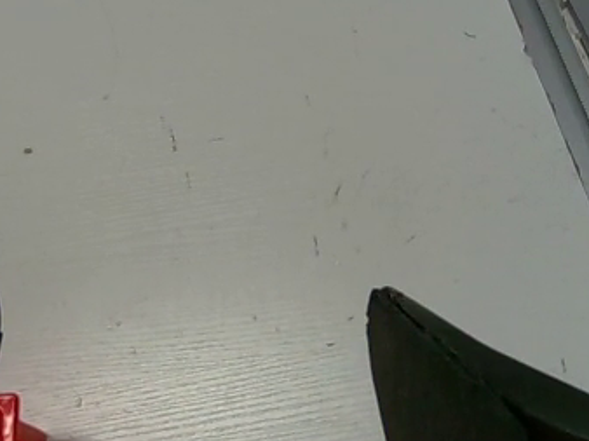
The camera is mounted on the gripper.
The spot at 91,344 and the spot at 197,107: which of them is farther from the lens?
Farther: the spot at 197,107
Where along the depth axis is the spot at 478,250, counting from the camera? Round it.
The camera is 47 cm from the spot at 478,250.
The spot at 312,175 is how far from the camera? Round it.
Maybe 49 cm.
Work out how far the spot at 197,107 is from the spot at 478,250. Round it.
approx 23 cm
